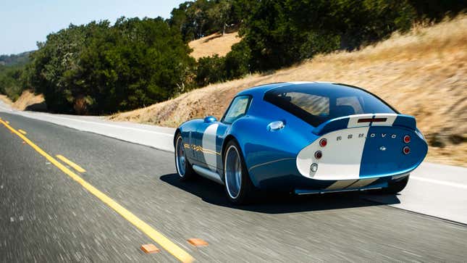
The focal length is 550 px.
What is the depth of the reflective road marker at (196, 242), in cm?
484.0
